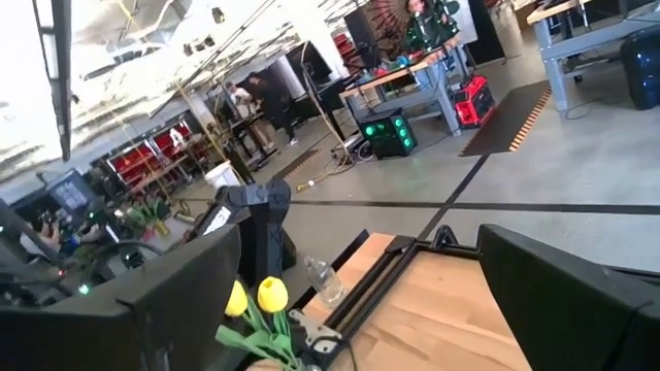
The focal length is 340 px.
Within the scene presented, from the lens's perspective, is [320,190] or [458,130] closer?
[458,130]

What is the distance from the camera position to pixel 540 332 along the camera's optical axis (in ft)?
0.263

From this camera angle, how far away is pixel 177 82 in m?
5.028

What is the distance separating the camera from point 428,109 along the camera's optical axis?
11.987 ft

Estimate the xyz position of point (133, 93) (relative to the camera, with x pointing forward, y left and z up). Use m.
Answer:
(4.835, 2.826, 1.303)

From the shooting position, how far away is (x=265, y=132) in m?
5.730

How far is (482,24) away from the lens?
4840 mm

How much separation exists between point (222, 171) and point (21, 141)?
2565 millimetres

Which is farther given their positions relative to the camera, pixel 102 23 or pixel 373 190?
pixel 102 23

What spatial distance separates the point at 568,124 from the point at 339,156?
9.307 ft

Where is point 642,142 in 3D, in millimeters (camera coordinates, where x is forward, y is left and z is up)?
(2021, -1909, 245)

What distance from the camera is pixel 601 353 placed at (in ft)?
0.213

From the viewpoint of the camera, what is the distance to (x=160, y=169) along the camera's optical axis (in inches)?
201.27

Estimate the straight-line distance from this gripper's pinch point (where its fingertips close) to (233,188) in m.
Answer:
0.505

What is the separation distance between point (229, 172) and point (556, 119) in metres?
3.918

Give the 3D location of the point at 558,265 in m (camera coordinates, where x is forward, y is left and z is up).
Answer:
(0.076, -0.052, -0.019)

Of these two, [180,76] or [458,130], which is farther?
[180,76]

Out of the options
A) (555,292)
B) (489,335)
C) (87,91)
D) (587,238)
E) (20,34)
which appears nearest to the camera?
(555,292)

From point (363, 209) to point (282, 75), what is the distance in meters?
3.173

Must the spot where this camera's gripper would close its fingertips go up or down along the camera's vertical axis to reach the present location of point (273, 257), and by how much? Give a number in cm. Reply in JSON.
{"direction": "down", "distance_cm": 11.8}

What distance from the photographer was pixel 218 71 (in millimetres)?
5166

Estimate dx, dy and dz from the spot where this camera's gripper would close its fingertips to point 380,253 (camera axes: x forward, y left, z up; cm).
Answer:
(77.0, -12.4, -16.4)

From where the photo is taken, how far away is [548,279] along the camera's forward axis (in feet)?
0.254

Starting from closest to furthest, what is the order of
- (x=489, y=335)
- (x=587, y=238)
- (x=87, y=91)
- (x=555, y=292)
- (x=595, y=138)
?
1. (x=555, y=292)
2. (x=489, y=335)
3. (x=587, y=238)
4. (x=595, y=138)
5. (x=87, y=91)

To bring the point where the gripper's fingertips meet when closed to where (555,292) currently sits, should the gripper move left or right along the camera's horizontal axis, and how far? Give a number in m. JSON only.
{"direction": "right", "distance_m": 0.041}

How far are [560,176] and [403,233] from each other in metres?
1.072

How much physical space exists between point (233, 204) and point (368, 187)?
300.3 centimetres
